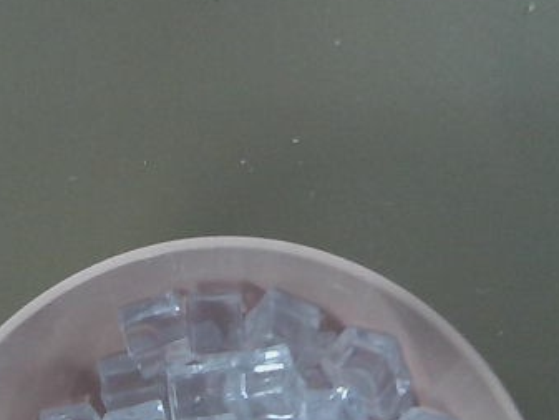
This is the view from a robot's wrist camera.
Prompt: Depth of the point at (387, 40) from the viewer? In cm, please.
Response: 35.7

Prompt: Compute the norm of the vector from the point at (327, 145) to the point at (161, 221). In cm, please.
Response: 8.1

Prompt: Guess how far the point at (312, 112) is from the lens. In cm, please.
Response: 34.8

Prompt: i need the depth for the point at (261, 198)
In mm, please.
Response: 339

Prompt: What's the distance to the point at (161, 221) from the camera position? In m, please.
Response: 0.333

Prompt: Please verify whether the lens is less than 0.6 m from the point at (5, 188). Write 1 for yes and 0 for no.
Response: 1

